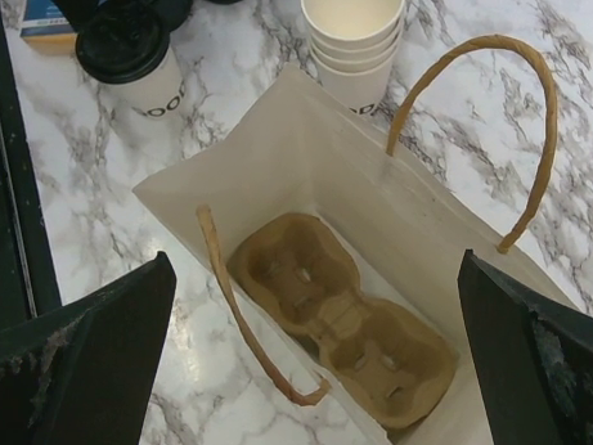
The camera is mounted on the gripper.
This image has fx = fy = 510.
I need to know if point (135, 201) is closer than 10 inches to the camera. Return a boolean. false
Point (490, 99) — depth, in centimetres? 55.2
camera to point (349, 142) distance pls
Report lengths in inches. 11.6
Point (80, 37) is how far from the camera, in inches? 19.2
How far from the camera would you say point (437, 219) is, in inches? 10.9
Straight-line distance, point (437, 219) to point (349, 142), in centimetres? 6.8
